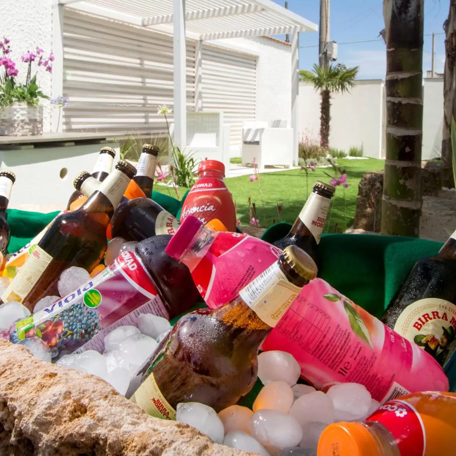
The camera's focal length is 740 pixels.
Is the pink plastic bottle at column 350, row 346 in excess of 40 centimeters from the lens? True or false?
true
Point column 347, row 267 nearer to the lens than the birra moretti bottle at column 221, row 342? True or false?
false
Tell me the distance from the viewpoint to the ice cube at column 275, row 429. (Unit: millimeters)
596 millimeters
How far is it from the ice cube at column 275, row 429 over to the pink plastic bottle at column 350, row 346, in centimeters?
12.5 centimeters
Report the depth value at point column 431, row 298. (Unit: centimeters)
75.5 centimeters
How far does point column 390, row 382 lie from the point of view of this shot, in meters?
0.678 meters
